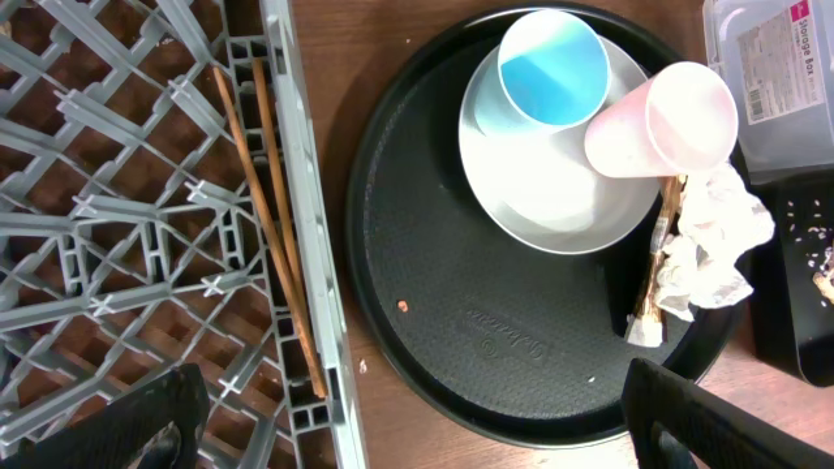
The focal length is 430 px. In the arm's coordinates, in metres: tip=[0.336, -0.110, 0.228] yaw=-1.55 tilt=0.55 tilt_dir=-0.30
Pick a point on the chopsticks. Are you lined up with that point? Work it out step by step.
Chopsticks: pixel (273, 248)
Spot straight below the gripper: (359, 298)
Error right in the picture ≈ -0.060 m
Error up in the picture ≈ 0.035 m
Picture right, in the arm's axes = (cos(yaw), sin(yaw)) = (cos(-1.55), sin(-1.55)) = (0.021, -1.000)
Picture up, in the arm's axes = (-sin(yaw), cos(yaw)) = (1.000, 0.021)
Move = error right × picture right + error up × picture up = -0.060 × (0.021, -1.000) + 0.035 × (1.000, 0.021) = (0.034, 0.061) m
Goal = tip + move = (0.336, -0.110) + (0.034, 0.061) = (0.370, -0.049) m
Length of the move = √(0.034² + 0.061²) = 0.070 m
Lined up (within 0.02 m)? 0.070 ≥ 0.02, so no
